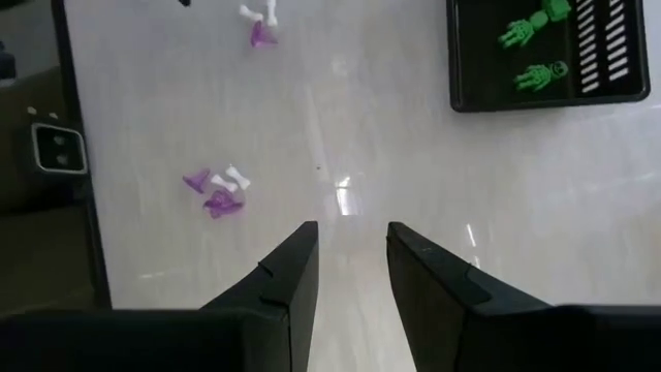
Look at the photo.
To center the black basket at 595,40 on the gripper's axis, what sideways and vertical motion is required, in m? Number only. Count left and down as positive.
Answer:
-0.173, -0.067
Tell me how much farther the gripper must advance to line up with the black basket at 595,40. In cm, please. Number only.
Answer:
15.3
